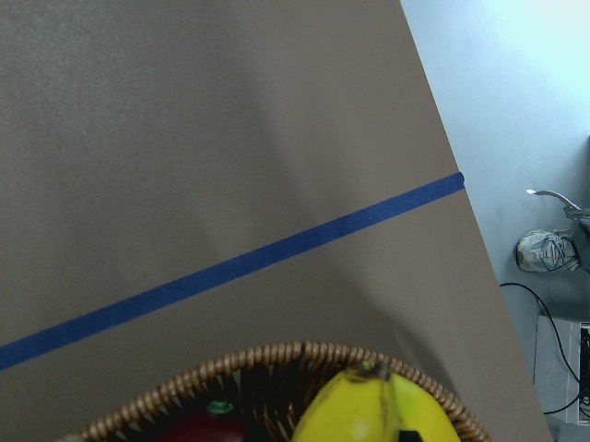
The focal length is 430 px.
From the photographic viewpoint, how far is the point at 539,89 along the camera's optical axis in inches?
50.20

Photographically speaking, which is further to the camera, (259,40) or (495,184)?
(495,184)

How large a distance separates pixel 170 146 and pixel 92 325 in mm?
92

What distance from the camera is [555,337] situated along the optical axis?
4.082 ft

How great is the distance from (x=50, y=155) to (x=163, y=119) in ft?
0.18

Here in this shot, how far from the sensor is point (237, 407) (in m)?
0.17

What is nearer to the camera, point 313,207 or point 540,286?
point 313,207

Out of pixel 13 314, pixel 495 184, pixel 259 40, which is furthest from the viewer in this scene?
pixel 495 184

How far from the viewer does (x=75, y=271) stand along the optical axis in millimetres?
198

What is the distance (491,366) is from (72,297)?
22.6cm

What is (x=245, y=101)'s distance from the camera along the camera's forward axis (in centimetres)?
22.0

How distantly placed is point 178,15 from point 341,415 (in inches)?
7.82

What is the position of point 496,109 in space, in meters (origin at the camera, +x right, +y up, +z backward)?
(0.586, 0.322, -1.237)

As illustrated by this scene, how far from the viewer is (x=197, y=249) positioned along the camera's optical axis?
0.21 metres

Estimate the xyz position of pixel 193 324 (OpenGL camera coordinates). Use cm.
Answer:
(-5.0, -5.1, -20.8)

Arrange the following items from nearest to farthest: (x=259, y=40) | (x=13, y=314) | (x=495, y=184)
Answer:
(x=13, y=314), (x=259, y=40), (x=495, y=184)

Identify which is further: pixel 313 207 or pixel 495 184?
pixel 495 184

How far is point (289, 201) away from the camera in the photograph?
0.729 feet

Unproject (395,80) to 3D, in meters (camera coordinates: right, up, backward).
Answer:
(0.056, 0.078, -0.239)

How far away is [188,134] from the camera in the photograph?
212 millimetres

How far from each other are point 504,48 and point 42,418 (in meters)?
1.42

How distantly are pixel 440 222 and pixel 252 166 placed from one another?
110mm

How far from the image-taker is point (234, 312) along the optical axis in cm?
21.3
